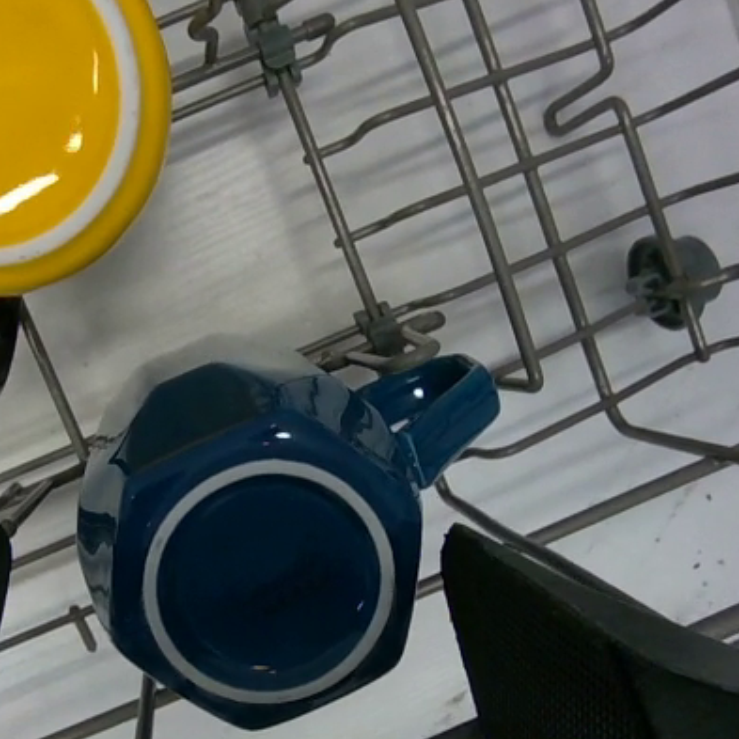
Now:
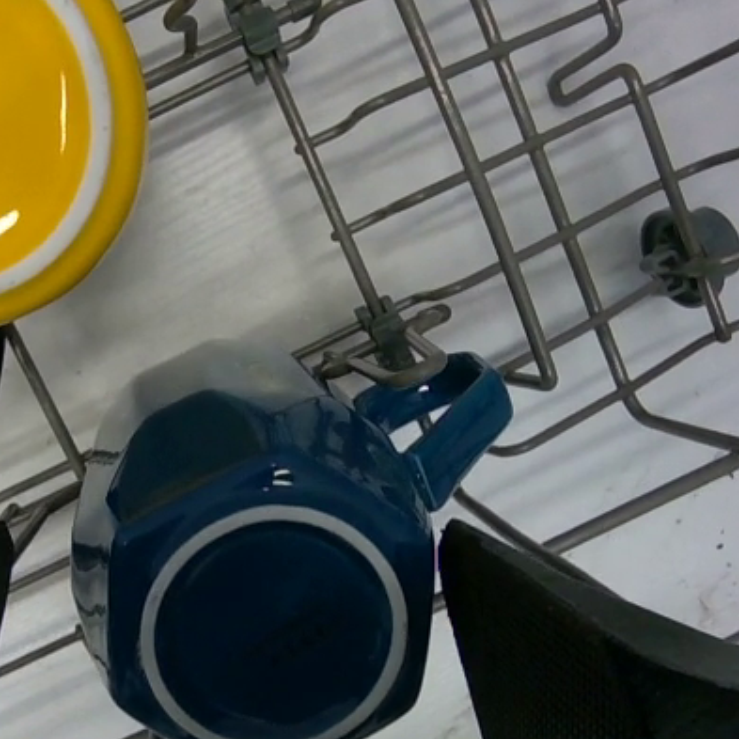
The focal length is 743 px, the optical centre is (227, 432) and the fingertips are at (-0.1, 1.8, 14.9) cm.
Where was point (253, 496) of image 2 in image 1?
[253, 450]
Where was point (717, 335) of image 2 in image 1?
[697, 355]
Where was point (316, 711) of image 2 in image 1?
[305, 660]
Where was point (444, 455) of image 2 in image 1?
[435, 441]
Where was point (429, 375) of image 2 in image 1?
[422, 360]
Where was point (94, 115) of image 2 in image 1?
[124, 101]
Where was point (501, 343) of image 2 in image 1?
[491, 356]
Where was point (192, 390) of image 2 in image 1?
[197, 364]
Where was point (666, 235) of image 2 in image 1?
[651, 261]
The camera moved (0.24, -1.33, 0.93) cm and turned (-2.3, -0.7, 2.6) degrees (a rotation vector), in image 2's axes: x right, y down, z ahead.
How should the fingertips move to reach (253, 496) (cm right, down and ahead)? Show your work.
Match in image 1: (253, 450)
Lens distortion: small
Corrected for the turn = (253, 450) rotated by (2.3, 0.7, -2.6) degrees = (262, 419)
Parallax in y = 419 - 496 = -77 px
Pixels from centre = 419 - 432 = -13 px
Depth = (focal length * move down - pixels from centre * move ahead) / parallax = (743 * (-1.33) - (-13) * 0.93) / (-77) = (-988.19 - (-12.09)) / (-77) = -976.1 / (-77) = 12.7 cm
Right of the camera = (x - centre x) * depth / focal length = (253 - 227) * 12.7 / 743 = 0.4 cm
Down from the camera = (y - centre y) * depth / focal length = (496 - 432) * 12.7 / 743 = 1.1 cm
Offset = (right, down, depth) - fingertips = (0.4, 1.1, 12.7) - (-0.1, 1.8, 14.9) = (0.5, -0.7, -2.2) cm
Between the fingers? no
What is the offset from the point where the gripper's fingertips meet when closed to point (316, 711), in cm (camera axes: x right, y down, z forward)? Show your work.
Match in image 1: (305, 660)
Lens distortion: small
Corrected for the turn = (305, 660) rotated by (2.3, 0.7, -2.6) degrees = (323, 624)
Parallax in y = 624 - 711 = -87 px
Pixels from centre = 624 - 432 = 192 px
Depth = (focal length * move down - pixels from centre * move ahead) / parallax = (743 * (-1.33) - 192 * 0.93) / (-87) = (-988.19 - 178.56) / (-87) = -1166.75 / (-87) = 13.4 cm
Right of the camera = (x - centre x) * depth / focal length = (316 - 227) * 13.4 / 743 = 1.6 cm
Down from the camera = (y - centre y) * depth / focal length = (711 - 432) * 13.4 / 743 = 5.0 cm
Offset = (right, down, depth) - fingertips = (1.6, 5.0, 13.4) - (-0.1, 1.8, 14.9) = (1.7, 3.2, -1.5) cm
Between the fingers? maybe
